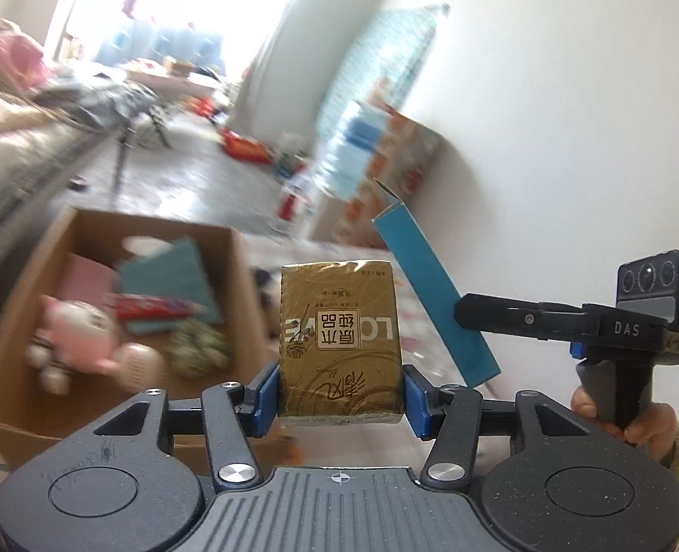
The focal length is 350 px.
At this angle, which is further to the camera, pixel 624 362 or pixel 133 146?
pixel 133 146

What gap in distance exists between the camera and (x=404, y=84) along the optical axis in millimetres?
1492

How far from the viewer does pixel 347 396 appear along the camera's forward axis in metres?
0.116

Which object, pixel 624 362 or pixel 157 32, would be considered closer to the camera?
pixel 624 362

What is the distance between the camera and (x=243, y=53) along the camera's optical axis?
315.0cm

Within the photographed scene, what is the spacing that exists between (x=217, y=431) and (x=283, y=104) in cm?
285.2

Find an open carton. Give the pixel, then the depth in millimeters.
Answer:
[242,307], 425 millimeters

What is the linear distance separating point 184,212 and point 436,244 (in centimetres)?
113.2

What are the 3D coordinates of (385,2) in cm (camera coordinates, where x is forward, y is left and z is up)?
(200.0, -32.9, 200.5)

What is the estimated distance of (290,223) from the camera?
180.2 cm

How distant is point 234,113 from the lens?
98.34 inches

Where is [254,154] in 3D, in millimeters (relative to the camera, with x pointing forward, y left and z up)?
(2470, 632, 904)

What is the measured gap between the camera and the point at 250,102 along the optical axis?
8.106 ft

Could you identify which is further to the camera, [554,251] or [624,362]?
[554,251]

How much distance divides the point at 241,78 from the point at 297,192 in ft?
4.695

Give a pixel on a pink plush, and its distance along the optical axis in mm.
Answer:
(77, 335), 293 mm

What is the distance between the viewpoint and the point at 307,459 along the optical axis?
356mm

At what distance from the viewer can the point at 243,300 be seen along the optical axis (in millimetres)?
423

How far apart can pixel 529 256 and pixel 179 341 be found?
77.6 centimetres

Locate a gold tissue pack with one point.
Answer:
(339, 340)
